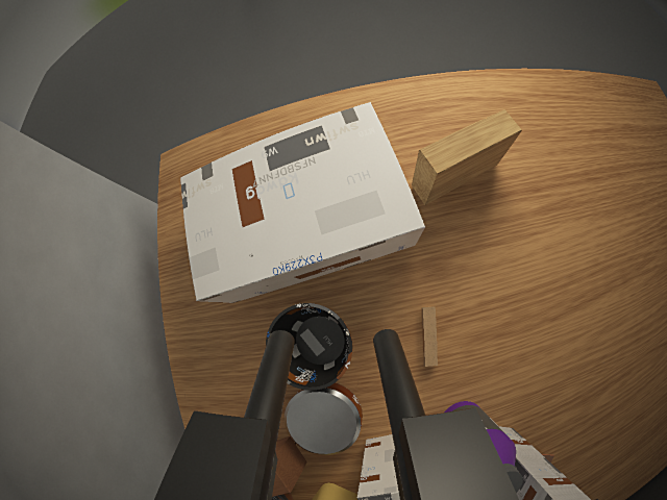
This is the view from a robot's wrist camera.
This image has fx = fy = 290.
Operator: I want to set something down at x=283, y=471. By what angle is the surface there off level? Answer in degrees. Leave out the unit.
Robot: 89
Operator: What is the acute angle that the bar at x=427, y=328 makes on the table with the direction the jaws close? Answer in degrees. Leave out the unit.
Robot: 88
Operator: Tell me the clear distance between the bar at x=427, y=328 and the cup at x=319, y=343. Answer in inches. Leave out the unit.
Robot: 3
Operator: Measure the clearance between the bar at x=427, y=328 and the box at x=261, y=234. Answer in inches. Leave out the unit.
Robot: 3
